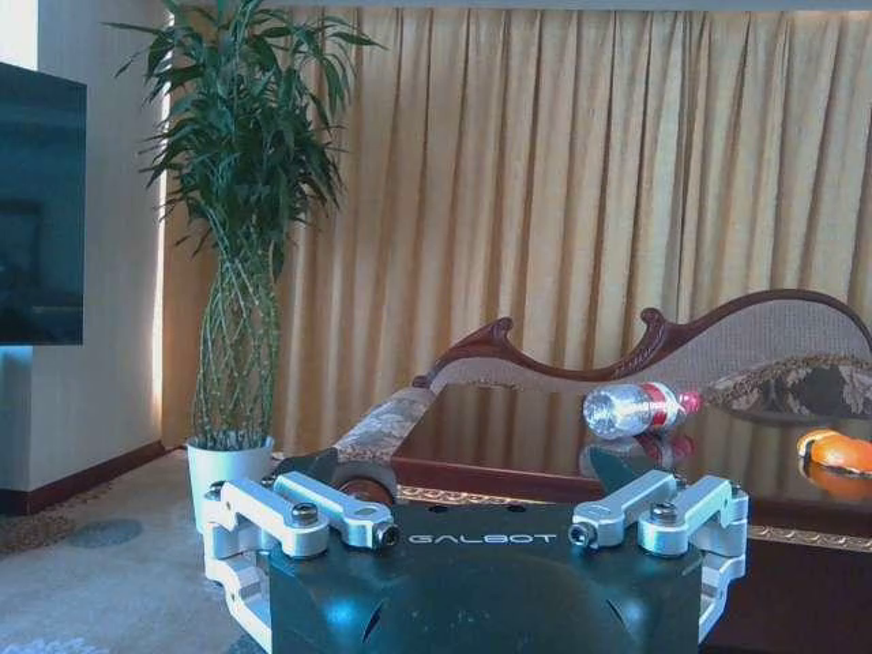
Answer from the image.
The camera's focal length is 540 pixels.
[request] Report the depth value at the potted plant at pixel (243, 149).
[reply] Approximately 187.3 centimeters.
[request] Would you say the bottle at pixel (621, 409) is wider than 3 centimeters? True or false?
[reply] True.
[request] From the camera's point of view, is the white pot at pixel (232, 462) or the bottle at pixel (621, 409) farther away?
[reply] The white pot.
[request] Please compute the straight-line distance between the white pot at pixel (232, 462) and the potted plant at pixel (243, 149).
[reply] Approximately 113.5 centimeters.
